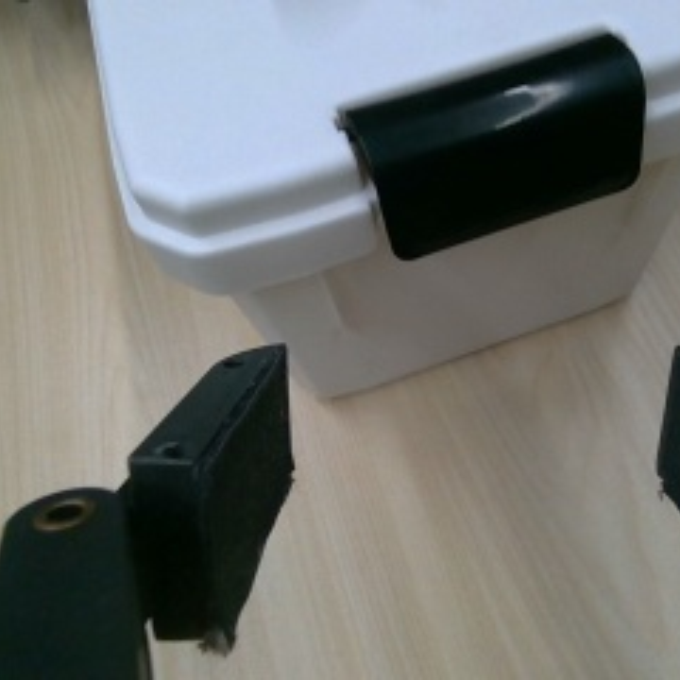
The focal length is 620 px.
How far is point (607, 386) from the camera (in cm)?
26.4
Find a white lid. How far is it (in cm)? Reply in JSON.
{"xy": [230, 77], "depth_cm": 15.2}
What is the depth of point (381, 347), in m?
0.236
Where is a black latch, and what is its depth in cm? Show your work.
Location: (494, 148)
Edge pixels: (375, 186), (645, 97)
Size in the image = √((645 − 375)² + (186 − 97)²) = 284 px
True size ≈ 6.7 cm
Distance = focal length × true size ÷ size in the image = 620 × 6.7 ÷ 284 = 14.6 cm
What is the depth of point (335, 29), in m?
0.157
